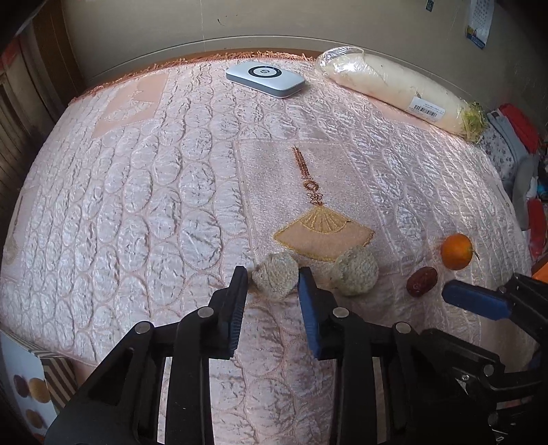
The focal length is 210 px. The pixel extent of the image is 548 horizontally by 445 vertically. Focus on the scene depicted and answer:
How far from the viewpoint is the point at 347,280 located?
115 mm

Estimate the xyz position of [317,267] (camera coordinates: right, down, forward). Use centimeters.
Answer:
(3.1, 2.9, 13.6)

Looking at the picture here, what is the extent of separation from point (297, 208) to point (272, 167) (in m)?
0.042

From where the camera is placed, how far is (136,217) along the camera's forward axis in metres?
0.141

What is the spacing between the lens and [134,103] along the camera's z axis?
0.210 meters

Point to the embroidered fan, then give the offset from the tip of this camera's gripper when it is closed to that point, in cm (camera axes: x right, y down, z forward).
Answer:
[324,236], offset (3.8, -2.6, 1.6)

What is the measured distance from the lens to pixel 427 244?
149 mm

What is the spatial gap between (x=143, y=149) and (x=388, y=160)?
0.817 ft

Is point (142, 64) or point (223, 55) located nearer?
point (223, 55)

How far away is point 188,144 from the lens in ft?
0.576

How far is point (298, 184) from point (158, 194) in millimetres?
113

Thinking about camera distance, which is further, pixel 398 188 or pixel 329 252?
pixel 398 188

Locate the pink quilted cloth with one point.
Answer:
[137,212]

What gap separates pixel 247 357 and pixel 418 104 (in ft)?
1.135

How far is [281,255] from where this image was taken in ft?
0.392

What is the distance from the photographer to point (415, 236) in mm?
152

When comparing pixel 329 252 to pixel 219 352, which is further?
pixel 329 252

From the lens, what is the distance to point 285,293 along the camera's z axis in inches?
4.51

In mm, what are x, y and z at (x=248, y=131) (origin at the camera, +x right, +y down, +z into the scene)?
(-22, -88, 188)
